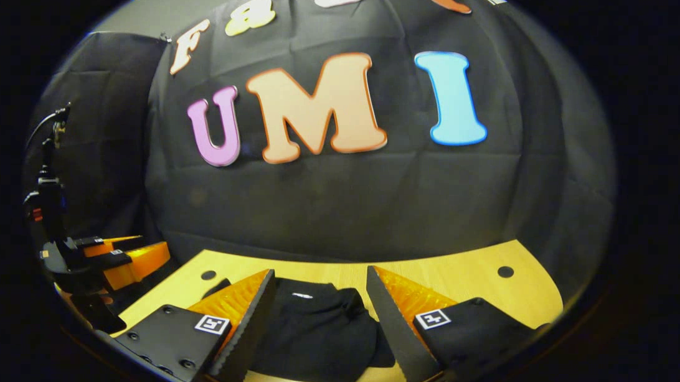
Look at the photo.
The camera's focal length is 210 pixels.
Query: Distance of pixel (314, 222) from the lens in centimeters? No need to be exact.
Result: 60 centimetres.
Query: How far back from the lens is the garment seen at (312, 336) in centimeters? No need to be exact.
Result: 27 centimetres.
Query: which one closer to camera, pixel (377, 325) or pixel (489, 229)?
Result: Pixel (377, 325).
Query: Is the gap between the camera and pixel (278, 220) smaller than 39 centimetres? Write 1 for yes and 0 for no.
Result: 0
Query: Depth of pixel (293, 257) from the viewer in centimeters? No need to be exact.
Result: 65 centimetres.
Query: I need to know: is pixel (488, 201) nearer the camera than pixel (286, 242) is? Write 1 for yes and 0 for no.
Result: 1
